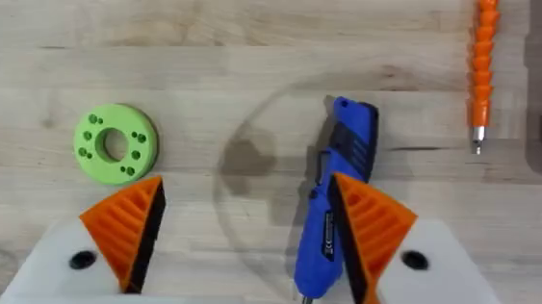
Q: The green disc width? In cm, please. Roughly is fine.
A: 9 cm
